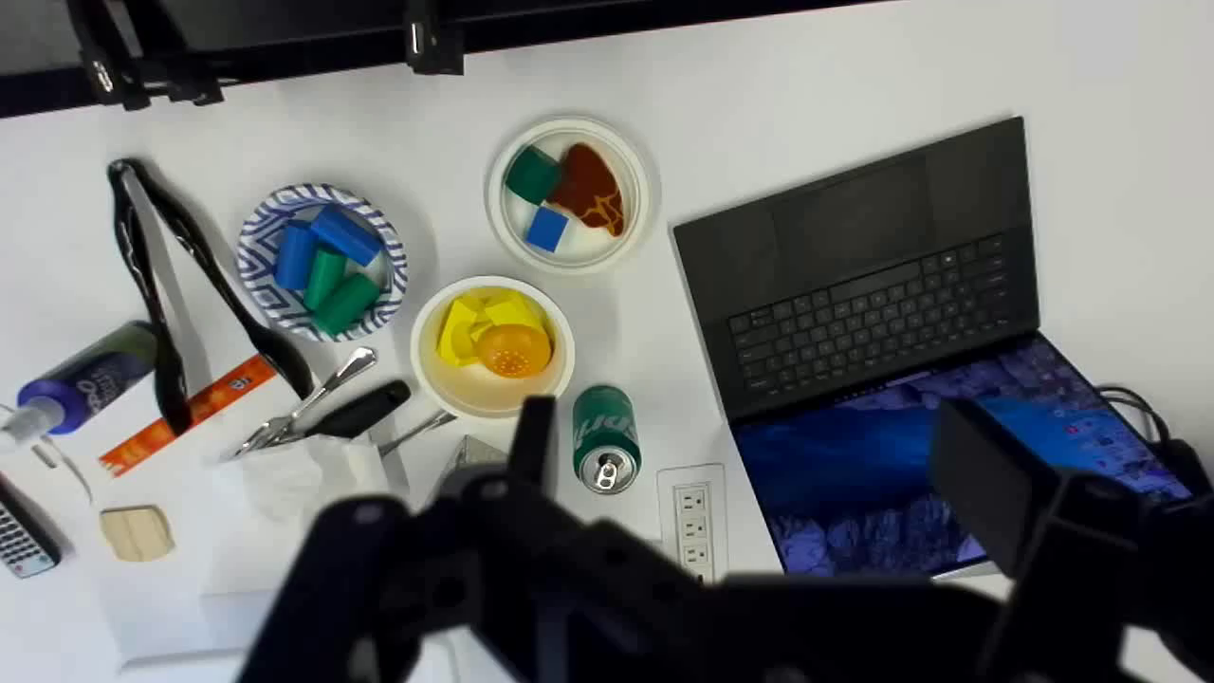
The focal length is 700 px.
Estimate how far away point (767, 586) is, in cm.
9.7
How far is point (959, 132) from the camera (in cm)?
67.6
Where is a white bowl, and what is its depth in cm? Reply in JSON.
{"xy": [428, 365], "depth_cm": 66.4}
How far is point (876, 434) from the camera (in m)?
0.713
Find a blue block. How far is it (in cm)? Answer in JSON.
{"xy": [546, 229], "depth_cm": 66.9}
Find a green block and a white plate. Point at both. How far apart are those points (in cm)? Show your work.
Green block: pixel (532, 175), depth ≈ 64.2 cm
White plate: pixel (588, 251), depth ≈ 69.8 cm
Offset across the image ≈ 8.1 cm
Depth offset = 69.8 − 64.2 = 5.6 cm
Straight-line distance = √(offset across the image² + depth offset²) = √(8.1² + 5.6²) = 9.8 cm
